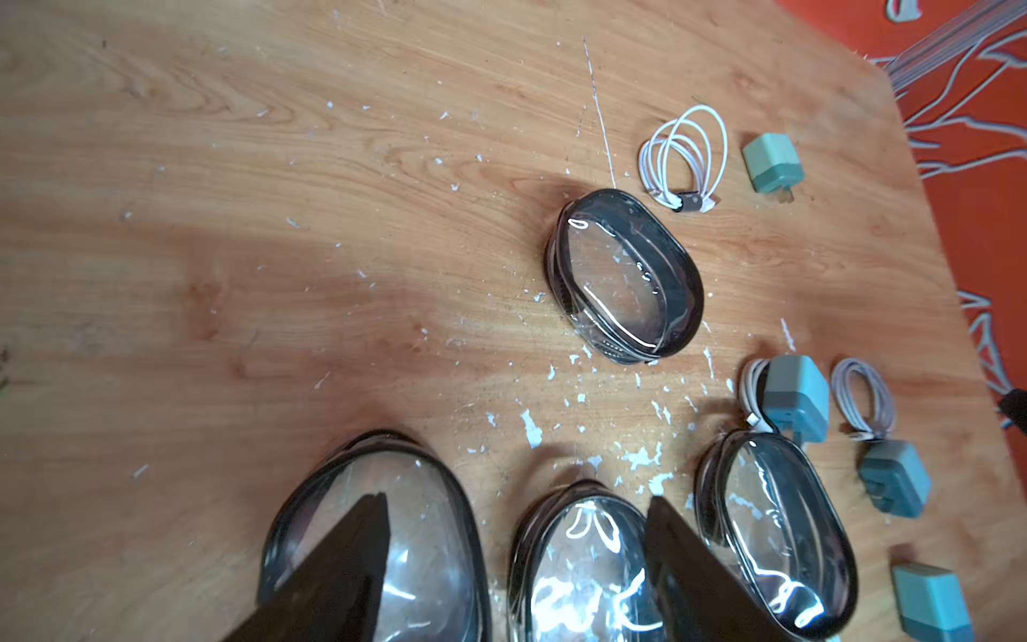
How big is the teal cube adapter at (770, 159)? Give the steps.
True size ≈ 5.0 cm
Edges: (761, 135), (782, 188)
Size in the image = √((782 − 761)² + (188 − 135)²) = 57 px
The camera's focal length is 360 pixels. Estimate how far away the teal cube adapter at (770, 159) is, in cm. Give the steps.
Depth = focal length × true size / size in the image = 360 × 5.0 / 57 = 31.6 cm
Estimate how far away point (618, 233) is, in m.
0.256
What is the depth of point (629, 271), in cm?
25.8
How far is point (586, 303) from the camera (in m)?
0.208
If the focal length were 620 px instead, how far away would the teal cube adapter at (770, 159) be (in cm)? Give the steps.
Depth = focal length × true size / size in the image = 620 × 5.0 / 57 = 54.4 cm
